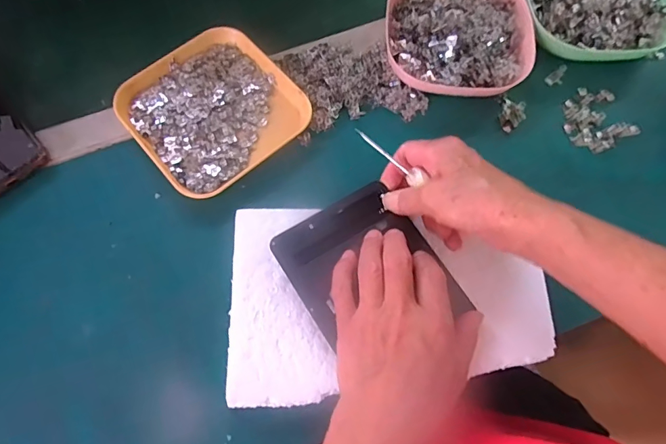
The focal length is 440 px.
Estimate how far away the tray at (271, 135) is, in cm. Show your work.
Opposite edges: (148, 156), (274, 63)
Real span ~ 14.8 cm
Apparent span = sqrt((274 - 148)**2 + (156 - 63)**2) = 157 px
Depth = focal length * real span / apparent span = 440 * 14.8 / 157 = 41.5 cm
